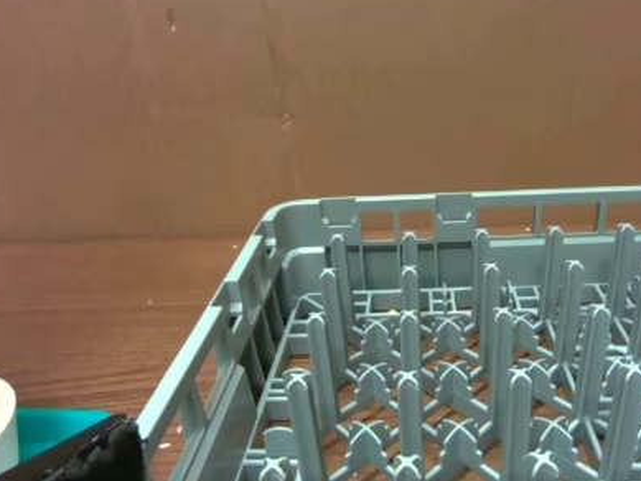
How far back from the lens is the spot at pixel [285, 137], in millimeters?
Approx. 602 millimeters
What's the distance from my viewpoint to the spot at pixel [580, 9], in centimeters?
Approx. 50.0 centimeters
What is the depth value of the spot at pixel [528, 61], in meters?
Approx. 0.528 meters
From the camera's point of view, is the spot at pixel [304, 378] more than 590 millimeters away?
No
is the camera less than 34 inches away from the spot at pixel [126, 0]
Yes
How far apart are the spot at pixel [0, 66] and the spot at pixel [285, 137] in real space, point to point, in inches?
Approx. 12.2 inches
